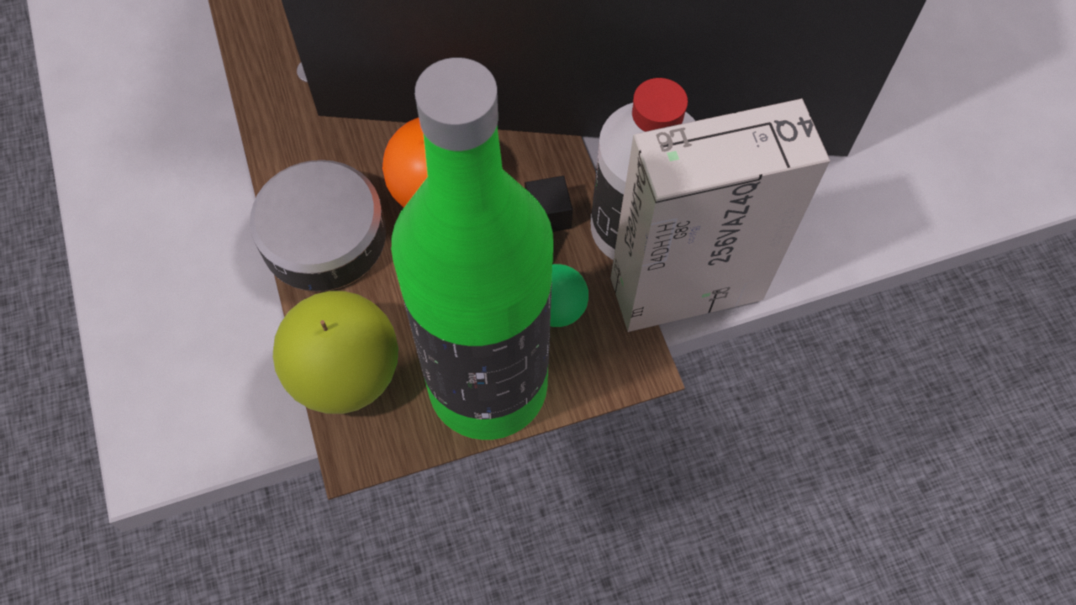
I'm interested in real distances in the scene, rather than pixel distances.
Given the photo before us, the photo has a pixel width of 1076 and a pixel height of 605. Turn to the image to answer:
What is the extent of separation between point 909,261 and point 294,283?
0.412m

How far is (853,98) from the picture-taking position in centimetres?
65.9

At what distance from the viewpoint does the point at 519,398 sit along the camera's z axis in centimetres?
57.7

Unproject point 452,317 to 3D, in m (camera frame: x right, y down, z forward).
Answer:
(-0.039, 0.007, 0.463)

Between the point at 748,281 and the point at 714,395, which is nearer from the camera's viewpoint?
the point at 748,281

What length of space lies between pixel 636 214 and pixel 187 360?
308mm

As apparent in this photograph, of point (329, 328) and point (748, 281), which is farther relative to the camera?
point (748, 281)

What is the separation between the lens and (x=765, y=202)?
0.542 metres

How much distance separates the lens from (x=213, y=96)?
0.741m

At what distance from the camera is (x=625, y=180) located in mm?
592

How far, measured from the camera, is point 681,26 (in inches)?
24.08

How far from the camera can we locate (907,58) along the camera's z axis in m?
0.759

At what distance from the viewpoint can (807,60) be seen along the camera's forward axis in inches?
24.77

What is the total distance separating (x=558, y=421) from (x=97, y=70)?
436 millimetres

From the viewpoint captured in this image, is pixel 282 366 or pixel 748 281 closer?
pixel 282 366

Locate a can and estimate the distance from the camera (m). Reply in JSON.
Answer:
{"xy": [319, 225], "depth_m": 0.651}

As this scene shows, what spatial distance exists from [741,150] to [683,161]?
31 mm

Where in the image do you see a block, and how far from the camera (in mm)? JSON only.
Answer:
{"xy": [553, 201], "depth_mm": 669}

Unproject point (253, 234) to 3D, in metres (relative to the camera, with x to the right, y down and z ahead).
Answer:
(-0.183, -0.044, 0.652)
